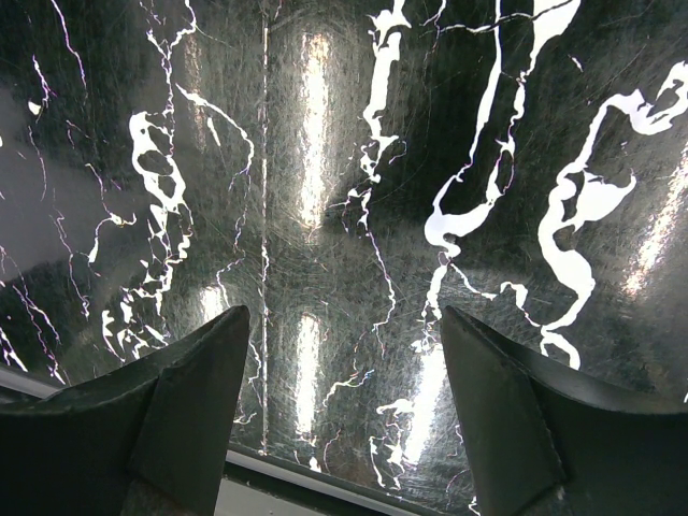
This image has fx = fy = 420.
camera to the spot at (513, 395) distance pls
[centimeters] Return JSON. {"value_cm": 8.6}
What's nearer the camera in this picture, the spot at (109, 215) or the spot at (278, 116)? Return JSON. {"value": "spot at (278, 116)"}
Q: distance between the spot at (629, 268) and the spot at (603, 347)? [centimeters] Return JSON. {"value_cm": 3.6}
For this image, is the camera closer to the spot at (167, 130) or not, when compared with the spot at (629, 268)? Return JSON. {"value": false}
What's the depth of the spot at (603, 347) in this frame? [centimeters] Return JSON. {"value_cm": 16.4}
What depth would a depth sensor at the camera report for the spot at (189, 213)? [centimeters] Return JSON. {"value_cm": 19.0}
